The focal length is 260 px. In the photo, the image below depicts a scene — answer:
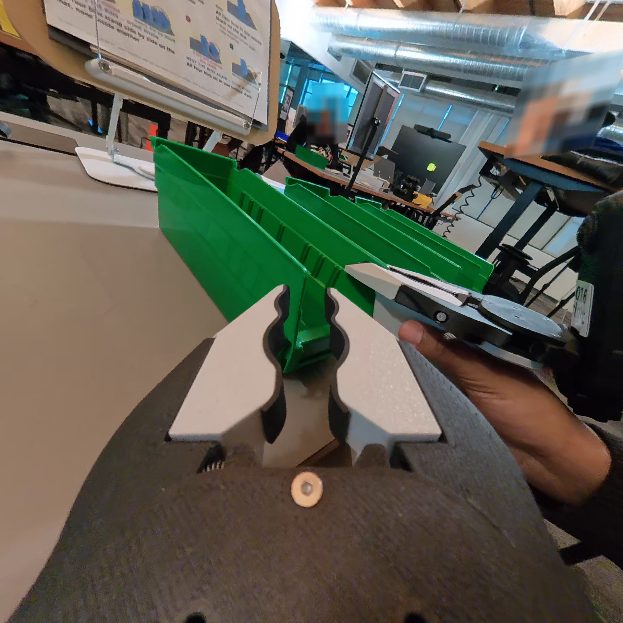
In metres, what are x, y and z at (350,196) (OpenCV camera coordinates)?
(0.443, -1.293, 2.938)

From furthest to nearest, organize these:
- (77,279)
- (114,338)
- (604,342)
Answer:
(77,279) → (114,338) → (604,342)

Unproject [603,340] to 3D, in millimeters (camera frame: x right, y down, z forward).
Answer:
(158, 16, 142)

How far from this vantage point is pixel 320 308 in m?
0.26

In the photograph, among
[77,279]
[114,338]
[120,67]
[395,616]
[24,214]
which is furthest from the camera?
[120,67]

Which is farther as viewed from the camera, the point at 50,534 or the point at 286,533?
the point at 50,534

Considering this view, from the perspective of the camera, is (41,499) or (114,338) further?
(114,338)

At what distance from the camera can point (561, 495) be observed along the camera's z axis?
0.16 metres

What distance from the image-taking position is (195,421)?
0.218 feet

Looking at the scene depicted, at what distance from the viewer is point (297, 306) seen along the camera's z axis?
0.537ft

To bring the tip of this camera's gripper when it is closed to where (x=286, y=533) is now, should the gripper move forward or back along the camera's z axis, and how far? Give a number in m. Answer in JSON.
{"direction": "back", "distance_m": 0.108}

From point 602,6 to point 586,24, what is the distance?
57.7 centimetres

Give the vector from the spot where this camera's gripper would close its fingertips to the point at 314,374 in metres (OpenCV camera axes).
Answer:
(0.002, 0.071, 0.083)

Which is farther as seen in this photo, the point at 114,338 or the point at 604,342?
the point at 114,338

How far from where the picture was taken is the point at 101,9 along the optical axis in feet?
0.99

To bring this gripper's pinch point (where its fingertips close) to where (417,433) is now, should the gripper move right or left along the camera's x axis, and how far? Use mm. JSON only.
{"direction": "right", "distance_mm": 26}

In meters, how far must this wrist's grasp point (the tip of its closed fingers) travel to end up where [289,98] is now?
3.61

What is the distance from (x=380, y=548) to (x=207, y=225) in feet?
0.83

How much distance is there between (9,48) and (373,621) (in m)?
2.13

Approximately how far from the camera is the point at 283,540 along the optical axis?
0.143 ft

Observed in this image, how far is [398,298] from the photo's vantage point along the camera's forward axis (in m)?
0.19

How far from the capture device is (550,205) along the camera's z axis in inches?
79.19

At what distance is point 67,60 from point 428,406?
0.49 m

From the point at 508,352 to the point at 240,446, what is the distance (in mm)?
165

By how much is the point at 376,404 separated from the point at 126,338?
0.642 feet

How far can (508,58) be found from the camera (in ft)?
13.31

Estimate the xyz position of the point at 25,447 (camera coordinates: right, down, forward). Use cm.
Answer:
(-13.6, 6.5, 12.4)
